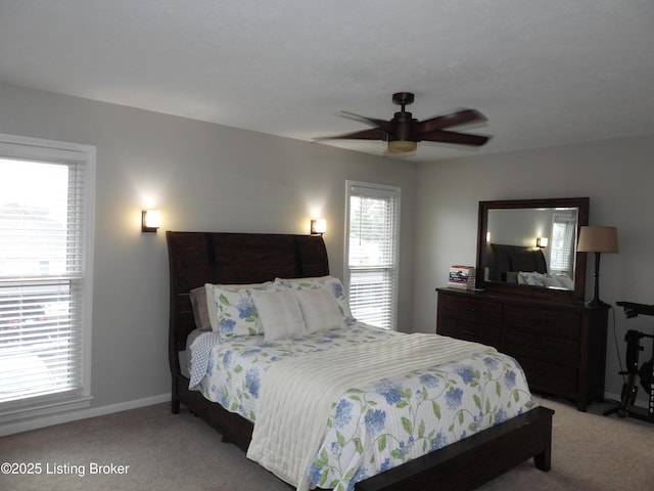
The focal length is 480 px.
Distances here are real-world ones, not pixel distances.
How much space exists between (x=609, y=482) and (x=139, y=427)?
130 inches

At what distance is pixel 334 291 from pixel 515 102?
2208mm

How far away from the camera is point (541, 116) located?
3.92 m

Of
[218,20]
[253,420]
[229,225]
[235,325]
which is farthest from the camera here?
[229,225]

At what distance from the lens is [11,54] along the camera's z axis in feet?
9.40

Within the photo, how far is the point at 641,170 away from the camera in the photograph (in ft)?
14.7

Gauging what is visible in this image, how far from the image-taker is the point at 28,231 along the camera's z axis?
11.7ft

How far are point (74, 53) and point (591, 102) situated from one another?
11.4ft

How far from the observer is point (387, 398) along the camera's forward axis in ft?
8.36

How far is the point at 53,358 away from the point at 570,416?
430cm

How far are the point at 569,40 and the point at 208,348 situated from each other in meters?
3.02

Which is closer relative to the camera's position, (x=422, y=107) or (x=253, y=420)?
(x=253, y=420)

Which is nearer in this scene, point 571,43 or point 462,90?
point 571,43

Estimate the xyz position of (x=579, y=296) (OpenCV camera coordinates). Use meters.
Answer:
(2.51, 0.50, 4.79)

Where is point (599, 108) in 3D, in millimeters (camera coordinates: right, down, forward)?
(2080, -1042, 3680)

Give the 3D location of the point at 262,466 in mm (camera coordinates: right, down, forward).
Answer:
(-414, 1411, 3072)

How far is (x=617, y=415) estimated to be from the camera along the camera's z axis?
4227 millimetres

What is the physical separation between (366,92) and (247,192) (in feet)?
5.85

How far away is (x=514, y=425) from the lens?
10.0ft

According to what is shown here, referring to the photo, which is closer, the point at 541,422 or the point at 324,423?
the point at 324,423

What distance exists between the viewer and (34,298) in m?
3.60

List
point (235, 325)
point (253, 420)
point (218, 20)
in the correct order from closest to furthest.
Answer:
point (218, 20)
point (253, 420)
point (235, 325)

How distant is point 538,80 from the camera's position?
3.07 meters
